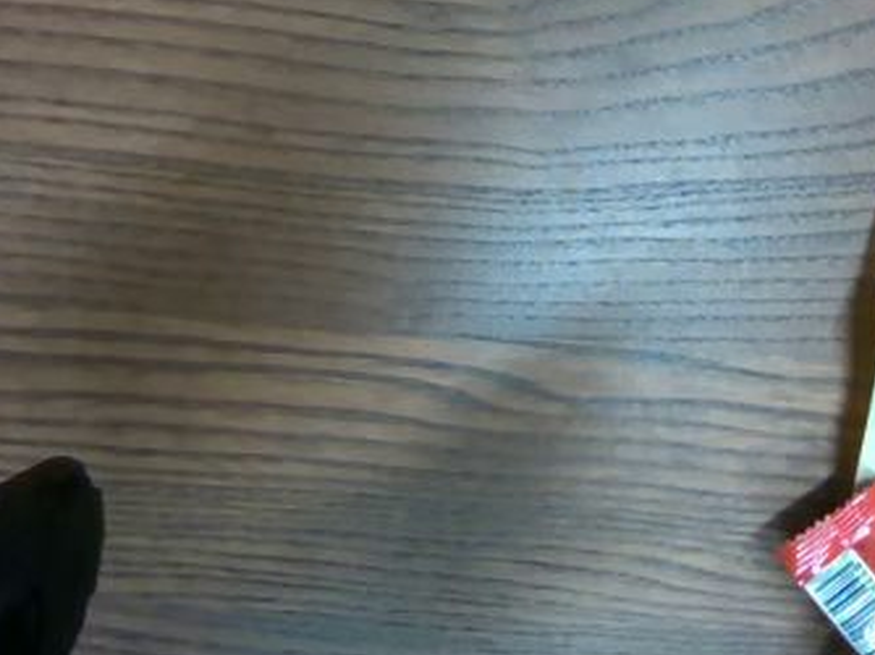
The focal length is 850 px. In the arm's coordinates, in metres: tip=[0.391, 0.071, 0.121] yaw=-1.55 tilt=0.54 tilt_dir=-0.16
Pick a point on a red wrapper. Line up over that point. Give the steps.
Red wrapper: at (863, 567)
Where the gripper would land: (482, 374)
Gap right in the picture: about 0.095 m
Gap up in the picture: about -0.046 m
Picture right, in the arm's axes = (cos(yaw), sin(yaw)) = (cos(-1.55), sin(-1.55)) = (0.021, -1.000)
Picture up, in the arm's axes = (-sin(yaw), cos(yaw)) = (1.000, 0.021)
Move = gap right * picture right + gap up * picture up = 0.095 * (0.021, -1.000) + (-0.046) * (1.000, 0.021) = (-0.044, -0.096) m
New position = tip + move = (0.391, 0.071) + (-0.044, -0.096) = (0.347, -0.025) m
Length of the move = sqrt((-0.044)^2 + (-0.096)^2) = 0.106 m
Lined up already (within 0.02 m)? 0.106 >= 0.02, so no
